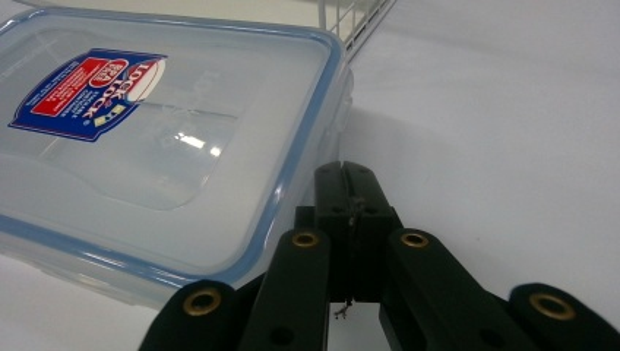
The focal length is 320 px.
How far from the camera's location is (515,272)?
141mm

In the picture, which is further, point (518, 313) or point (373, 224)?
point (373, 224)

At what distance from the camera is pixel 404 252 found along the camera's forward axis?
69mm

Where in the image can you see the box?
(148, 139)

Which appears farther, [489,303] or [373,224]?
[373,224]

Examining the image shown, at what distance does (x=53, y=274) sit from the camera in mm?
160

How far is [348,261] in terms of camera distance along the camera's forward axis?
8.0 cm

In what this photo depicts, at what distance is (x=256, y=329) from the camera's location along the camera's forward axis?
0.050 m

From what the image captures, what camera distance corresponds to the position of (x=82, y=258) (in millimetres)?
95

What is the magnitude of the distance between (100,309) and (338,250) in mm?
135

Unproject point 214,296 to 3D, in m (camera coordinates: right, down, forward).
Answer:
(-0.018, 0.023, 0.060)

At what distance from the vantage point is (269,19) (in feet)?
0.860

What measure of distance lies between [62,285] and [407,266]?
176 millimetres

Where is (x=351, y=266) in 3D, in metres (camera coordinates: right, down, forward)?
(0.011, 0.023, 0.081)

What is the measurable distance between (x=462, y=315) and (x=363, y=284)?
0.105 feet

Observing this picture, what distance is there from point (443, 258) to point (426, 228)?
3.71 inches

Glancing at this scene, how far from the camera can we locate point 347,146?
0.625ft
